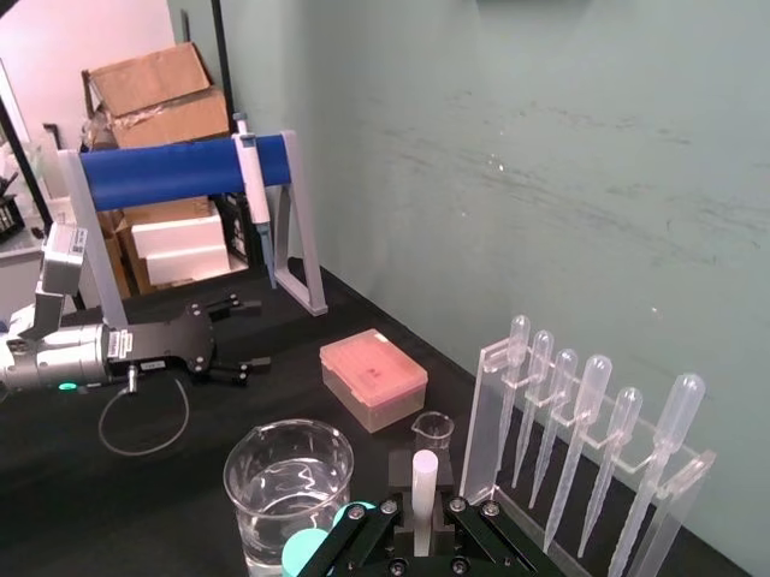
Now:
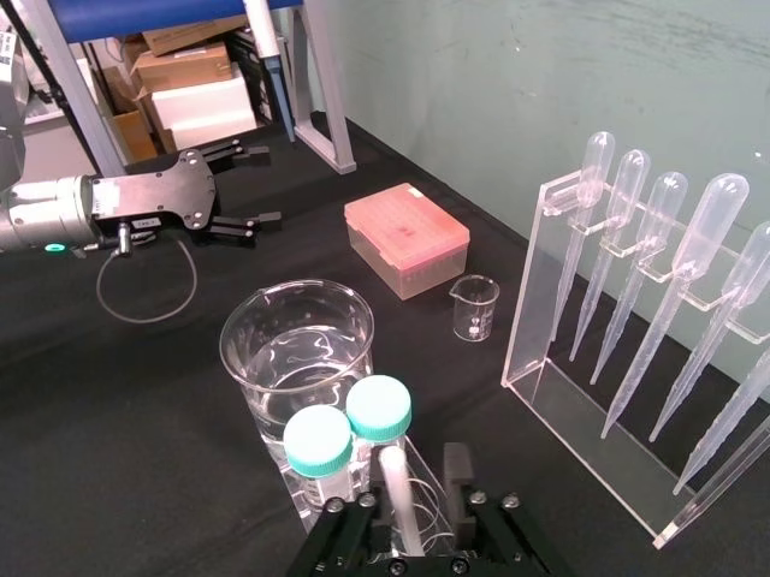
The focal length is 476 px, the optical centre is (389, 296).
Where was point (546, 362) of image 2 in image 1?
[495, 489]
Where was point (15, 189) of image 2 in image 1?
[46, 337]
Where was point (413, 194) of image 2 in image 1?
[379, 339]
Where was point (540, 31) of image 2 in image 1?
[481, 204]
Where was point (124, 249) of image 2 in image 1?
[132, 389]
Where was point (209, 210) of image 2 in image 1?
[210, 356]
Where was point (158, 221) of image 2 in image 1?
[163, 364]
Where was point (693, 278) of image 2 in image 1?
[589, 423]
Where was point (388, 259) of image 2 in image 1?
[358, 396]
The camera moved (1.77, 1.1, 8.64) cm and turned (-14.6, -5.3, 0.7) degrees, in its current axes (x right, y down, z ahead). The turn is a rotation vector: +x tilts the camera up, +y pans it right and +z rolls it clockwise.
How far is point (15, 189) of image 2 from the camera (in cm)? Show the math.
Same point in image 1: (46, 337)
Lens distortion: small
With the camera's turn undone = (46, 337) rotated by (14.6, 5.3, -0.7) degrees = (106, 220)
Disparity in x = 106 - 15 = 91 px
Pixels from centre = 106 - 389 = -283 px
Depth = (focal length × move right - pixels from centre × move ahead) / disparity = (476 × 1.77 - (-283) × 8.64) / 91 = (842.52 - (-2445.12)) / 91 = 3287.64 / 91 = 36.1 cm
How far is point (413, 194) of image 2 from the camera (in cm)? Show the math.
Same point in image 1: (379, 339)
Lens distortion: small
With the camera's turn undone = (379, 339) rotated by (14.6, 5.3, -0.7) degrees = (423, 217)
Disparity in y = 217 - 194 = 23 px
Pixels from centre = 217 - 296 = -79 px
Depth = (focal length × move down - pixels from centre × move ahead) / disparity = (476 × 1.1 - (-79) × 8.64) / 23 = (523.6 - (-682.56)) / 23 = 1206.16 / 23 = 52.4 cm
